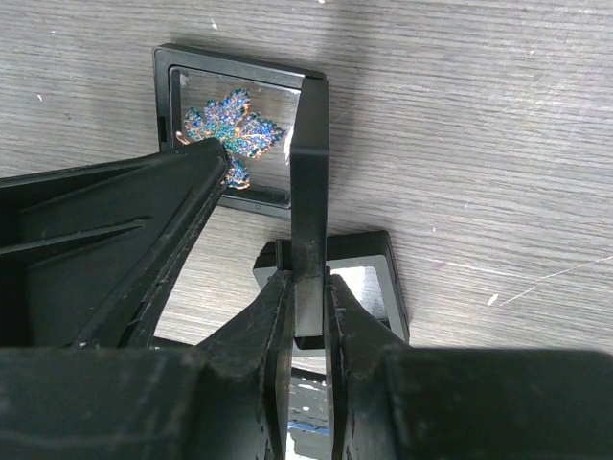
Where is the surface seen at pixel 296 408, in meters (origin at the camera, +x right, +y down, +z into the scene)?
(-0.008, 0.138, 0.318)

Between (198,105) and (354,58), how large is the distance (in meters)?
0.073

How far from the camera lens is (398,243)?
208mm

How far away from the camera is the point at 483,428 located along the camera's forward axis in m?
0.031

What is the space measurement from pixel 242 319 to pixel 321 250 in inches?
1.43

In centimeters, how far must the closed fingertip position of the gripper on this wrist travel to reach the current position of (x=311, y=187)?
4.7

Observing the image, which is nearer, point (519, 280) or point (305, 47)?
point (305, 47)

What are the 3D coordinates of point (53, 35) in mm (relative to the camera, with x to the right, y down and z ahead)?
(-113, -87, 186)

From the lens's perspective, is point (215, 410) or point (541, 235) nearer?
point (215, 410)

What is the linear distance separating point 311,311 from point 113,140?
0.144 meters

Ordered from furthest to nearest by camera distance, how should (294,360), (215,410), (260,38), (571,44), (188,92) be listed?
(294,360) → (188,92) → (260,38) → (571,44) → (215,410)

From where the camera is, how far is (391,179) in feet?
0.619

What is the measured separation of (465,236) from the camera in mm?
197

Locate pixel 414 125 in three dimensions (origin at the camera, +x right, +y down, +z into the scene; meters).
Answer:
(0.045, -0.044, 0.172)

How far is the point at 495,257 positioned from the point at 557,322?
5.6 cm

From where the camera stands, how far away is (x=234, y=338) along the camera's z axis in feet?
0.271

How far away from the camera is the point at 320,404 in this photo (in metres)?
0.309

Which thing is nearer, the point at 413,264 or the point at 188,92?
the point at 188,92

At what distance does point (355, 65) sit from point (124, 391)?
0.156 m

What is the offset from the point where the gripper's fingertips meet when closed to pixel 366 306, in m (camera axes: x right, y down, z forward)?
(0.032, 0.025, 0.079)

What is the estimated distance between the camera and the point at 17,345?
4.97 inches

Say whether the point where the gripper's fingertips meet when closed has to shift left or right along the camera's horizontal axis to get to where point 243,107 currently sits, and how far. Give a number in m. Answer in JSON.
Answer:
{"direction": "left", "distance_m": 0.028}

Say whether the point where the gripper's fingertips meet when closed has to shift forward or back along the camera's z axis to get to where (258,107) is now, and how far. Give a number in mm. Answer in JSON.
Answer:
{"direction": "forward", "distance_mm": 33}

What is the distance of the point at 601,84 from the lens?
0.147 metres

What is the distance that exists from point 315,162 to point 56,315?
97mm

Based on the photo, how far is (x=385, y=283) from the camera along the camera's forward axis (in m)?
0.202

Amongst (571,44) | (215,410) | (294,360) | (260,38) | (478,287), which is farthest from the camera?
(294,360)
